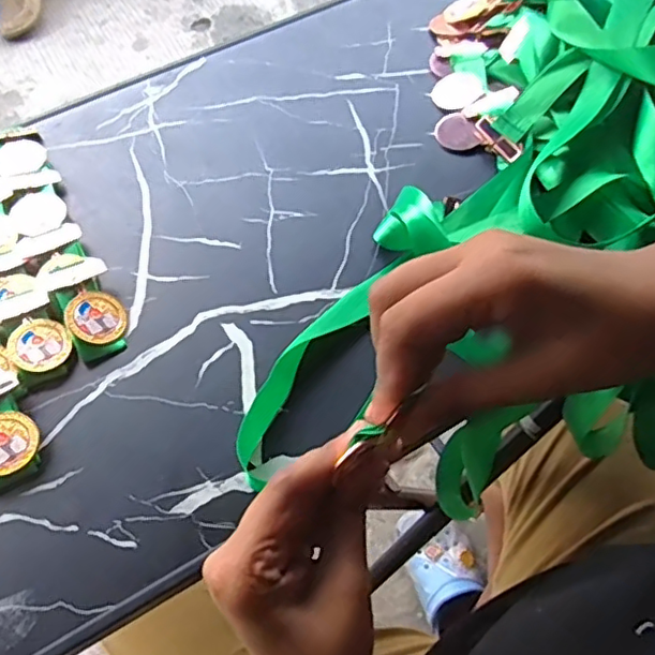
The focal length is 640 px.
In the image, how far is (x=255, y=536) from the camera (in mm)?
259

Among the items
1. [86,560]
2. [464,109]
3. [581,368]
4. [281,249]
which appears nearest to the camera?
[581,368]

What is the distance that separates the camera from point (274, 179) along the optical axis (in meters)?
0.49

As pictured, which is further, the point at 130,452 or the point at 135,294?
the point at 135,294

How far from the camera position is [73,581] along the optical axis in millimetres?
340

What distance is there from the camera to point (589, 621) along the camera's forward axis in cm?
30.4

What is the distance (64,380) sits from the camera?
40.1 cm

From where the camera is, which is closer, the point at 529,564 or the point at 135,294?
the point at 135,294

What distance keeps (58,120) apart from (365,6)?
29.6cm

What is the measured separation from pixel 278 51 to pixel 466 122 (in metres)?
0.18

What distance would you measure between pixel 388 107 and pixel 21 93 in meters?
1.53

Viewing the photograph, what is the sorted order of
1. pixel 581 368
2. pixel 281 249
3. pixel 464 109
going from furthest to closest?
pixel 464 109, pixel 281 249, pixel 581 368

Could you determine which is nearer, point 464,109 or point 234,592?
point 234,592

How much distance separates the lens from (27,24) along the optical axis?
5.842ft

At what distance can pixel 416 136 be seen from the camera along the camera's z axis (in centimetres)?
50.2

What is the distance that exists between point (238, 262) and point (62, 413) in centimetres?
15.3

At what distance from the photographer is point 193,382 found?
398 mm

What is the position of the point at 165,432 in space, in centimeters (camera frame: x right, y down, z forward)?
(-9.8, 6.3, 38.1)

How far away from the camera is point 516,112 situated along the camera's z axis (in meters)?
0.49

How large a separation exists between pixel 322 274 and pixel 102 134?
0.23 metres

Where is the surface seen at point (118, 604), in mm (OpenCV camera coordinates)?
(-111, 146, 334)

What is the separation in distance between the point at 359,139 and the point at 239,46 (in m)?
0.16

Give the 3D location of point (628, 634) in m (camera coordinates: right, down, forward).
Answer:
(0.130, 0.133, 0.278)
